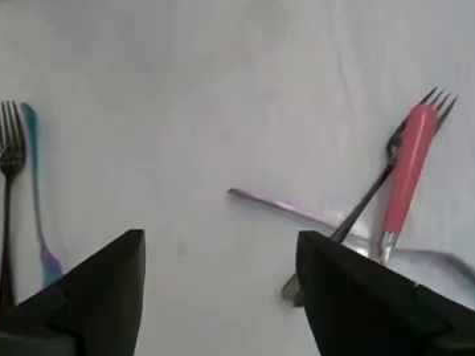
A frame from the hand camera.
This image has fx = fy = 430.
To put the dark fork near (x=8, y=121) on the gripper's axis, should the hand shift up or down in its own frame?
down
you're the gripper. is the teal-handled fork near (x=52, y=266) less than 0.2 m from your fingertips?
no
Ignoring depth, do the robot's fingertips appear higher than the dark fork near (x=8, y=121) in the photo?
no
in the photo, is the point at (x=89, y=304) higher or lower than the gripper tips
lower
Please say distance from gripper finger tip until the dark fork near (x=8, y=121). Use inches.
approximately 13.7 in
